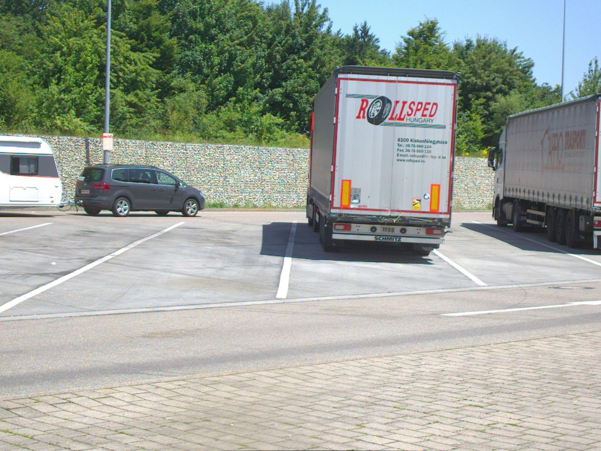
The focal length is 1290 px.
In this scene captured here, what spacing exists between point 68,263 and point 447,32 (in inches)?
1957

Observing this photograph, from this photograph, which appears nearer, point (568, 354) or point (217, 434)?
point (217, 434)

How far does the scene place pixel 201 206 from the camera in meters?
44.7

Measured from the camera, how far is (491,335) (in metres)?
14.0

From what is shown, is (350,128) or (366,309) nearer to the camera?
(366,309)

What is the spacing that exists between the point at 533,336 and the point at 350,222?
583 inches

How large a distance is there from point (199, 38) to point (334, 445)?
171 ft

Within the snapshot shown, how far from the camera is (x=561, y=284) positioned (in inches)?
915

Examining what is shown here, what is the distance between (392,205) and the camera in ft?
88.2

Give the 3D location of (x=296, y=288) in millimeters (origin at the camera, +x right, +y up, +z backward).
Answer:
(-59, -1002, -20598)

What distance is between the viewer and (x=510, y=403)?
8.85m

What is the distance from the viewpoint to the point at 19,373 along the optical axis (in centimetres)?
1055

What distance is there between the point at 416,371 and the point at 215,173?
42499mm

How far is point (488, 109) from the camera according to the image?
6954 cm

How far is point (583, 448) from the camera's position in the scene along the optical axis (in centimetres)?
744

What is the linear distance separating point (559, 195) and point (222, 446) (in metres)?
31.5

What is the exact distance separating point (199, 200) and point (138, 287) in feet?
82.2

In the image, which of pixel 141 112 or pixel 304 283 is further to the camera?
pixel 141 112

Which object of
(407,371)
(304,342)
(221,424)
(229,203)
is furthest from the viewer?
(229,203)

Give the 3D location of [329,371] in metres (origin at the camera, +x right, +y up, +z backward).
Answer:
(0.23, -1.12, -9.95)

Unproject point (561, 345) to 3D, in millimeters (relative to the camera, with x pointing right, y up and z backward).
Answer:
(2449, -1119, -12057)

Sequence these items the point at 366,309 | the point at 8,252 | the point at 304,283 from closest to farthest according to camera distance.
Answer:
1. the point at 366,309
2. the point at 304,283
3. the point at 8,252

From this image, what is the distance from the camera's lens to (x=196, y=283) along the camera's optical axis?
20.7 metres
